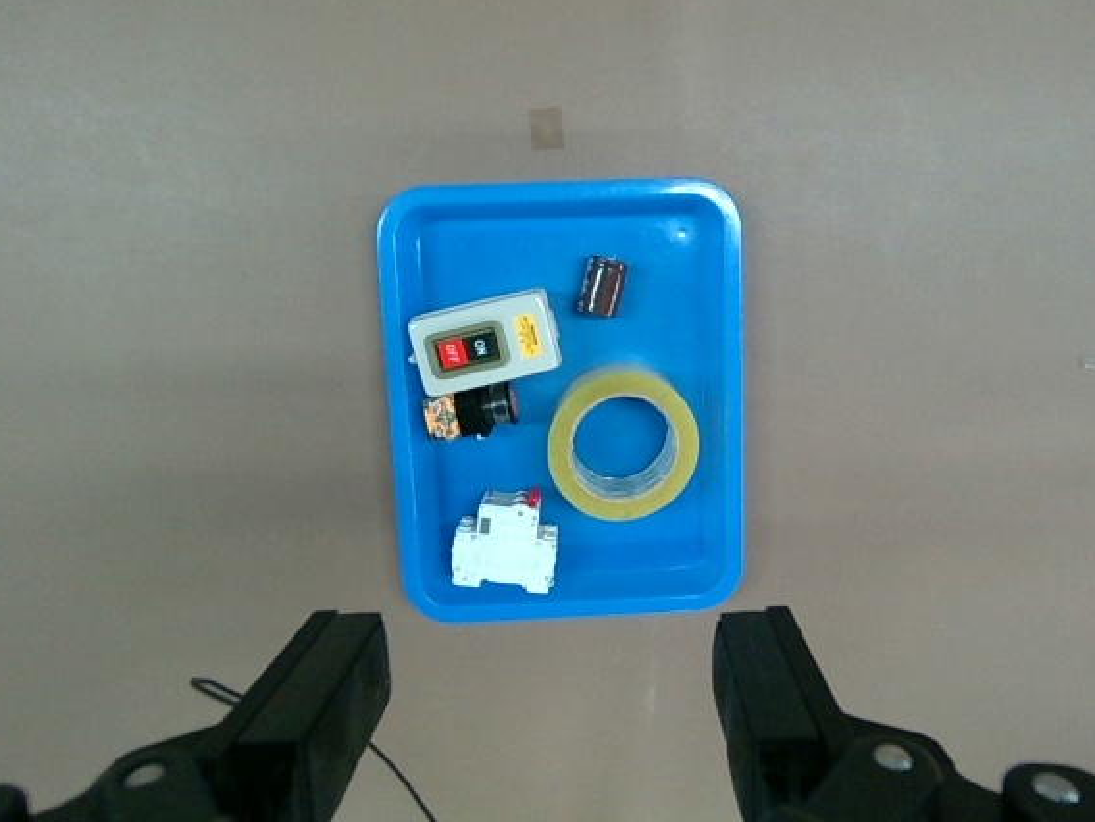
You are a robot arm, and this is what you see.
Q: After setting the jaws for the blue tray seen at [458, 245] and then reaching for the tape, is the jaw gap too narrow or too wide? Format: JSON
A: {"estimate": "too wide"}
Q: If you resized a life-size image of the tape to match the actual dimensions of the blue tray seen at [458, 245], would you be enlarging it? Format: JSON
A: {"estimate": "yes"}
